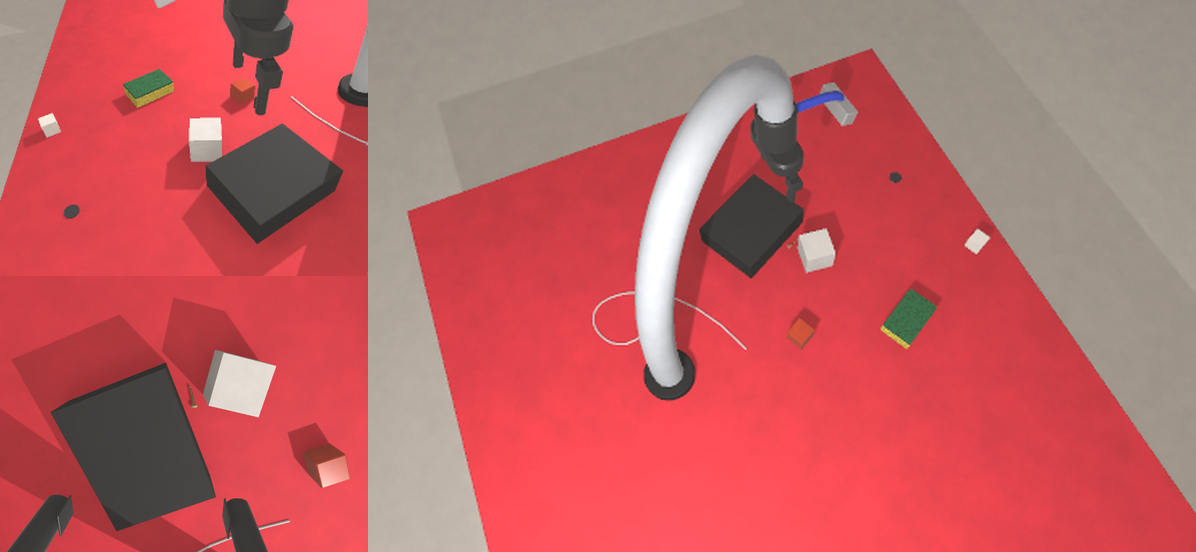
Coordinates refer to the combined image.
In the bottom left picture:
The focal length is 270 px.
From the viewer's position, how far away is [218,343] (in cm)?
31.7

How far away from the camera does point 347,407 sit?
0.346 meters

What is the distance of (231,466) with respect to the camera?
36.3 cm

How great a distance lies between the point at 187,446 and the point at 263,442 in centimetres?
11.7

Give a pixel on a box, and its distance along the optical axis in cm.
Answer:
[136,447], 29.2 cm

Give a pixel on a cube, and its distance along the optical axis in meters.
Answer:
(238, 383), 0.275 meters

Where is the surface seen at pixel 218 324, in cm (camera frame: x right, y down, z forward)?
(4.0, -10.2, 31.1)

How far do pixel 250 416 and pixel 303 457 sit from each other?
9.7cm

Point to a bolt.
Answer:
(192,399)

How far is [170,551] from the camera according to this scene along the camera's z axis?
1.307 feet

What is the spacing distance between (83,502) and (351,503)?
0.382 metres

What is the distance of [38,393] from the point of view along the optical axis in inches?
12.75

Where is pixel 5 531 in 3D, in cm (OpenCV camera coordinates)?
(-25.4, 16.7, 37.7)

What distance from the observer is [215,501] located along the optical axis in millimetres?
377

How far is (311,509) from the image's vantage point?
15.25 inches

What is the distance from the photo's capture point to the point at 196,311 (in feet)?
1.004

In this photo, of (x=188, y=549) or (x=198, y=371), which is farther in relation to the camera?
(x=188, y=549)

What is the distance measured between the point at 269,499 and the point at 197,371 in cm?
20.8
